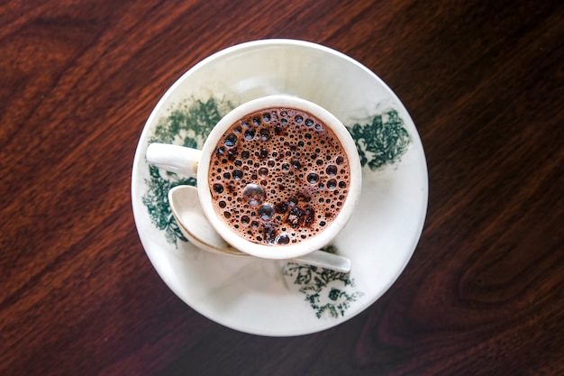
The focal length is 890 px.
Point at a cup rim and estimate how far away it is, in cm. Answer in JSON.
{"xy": [305, 243], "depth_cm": 42.8}
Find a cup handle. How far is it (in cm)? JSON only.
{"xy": [174, 158], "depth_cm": 41.8}
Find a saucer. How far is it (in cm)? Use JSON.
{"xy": [361, 234], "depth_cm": 46.1}
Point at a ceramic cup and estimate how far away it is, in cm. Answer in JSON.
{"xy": [209, 169], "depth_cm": 42.7}
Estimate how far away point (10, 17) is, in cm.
50.5
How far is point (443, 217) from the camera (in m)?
0.51
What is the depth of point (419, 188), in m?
0.45
